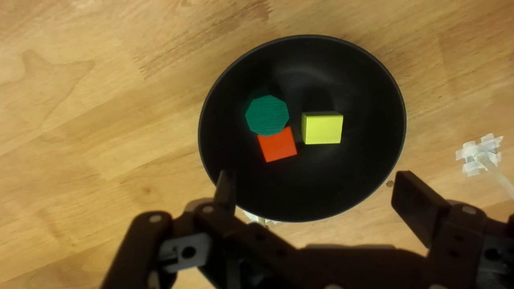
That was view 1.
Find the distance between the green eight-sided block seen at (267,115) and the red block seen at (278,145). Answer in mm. 38
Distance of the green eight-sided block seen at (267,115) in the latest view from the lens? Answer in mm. 262
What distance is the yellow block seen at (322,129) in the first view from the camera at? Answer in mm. 280
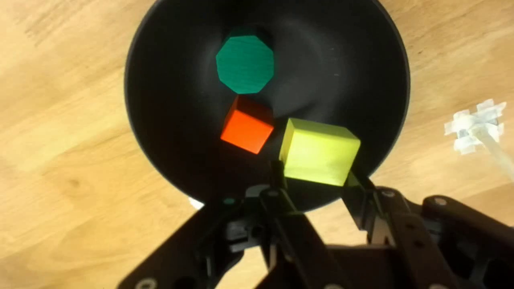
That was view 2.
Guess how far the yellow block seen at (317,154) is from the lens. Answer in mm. 153
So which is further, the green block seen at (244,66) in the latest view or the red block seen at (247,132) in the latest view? red block
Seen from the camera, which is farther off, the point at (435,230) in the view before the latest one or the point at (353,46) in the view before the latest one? point at (353,46) in the view before the latest one
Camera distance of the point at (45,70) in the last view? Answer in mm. 234
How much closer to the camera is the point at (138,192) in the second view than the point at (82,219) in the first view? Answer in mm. 66
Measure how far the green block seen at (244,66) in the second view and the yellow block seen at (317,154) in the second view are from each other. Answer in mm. 77
